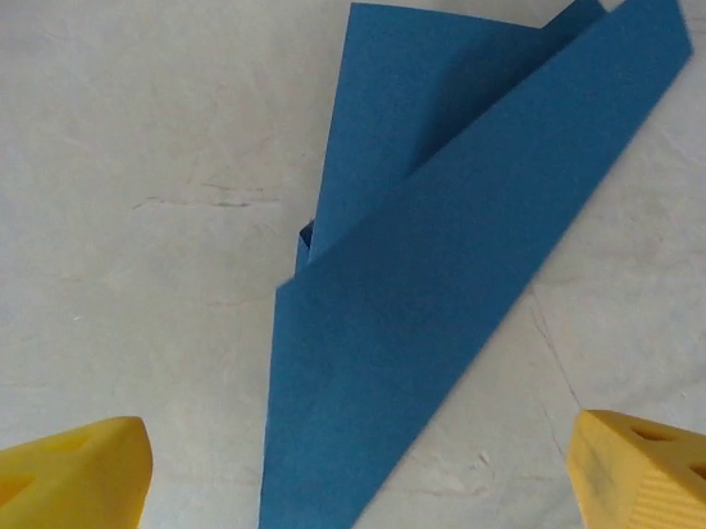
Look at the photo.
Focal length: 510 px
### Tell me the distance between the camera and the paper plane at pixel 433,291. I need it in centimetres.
11.6 cm

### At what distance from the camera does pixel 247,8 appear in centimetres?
12.2 cm

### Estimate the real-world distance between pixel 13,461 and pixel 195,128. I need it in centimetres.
8.5 cm

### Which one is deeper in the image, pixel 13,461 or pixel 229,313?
pixel 229,313

